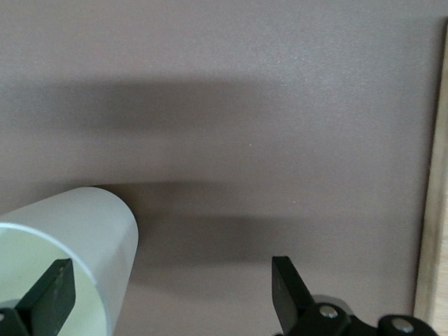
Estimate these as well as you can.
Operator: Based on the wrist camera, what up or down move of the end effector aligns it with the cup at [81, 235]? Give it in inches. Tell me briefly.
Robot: 1.0 inches up relative to the gripper axis.
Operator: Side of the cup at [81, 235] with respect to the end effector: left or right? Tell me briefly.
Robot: I'm going with left.
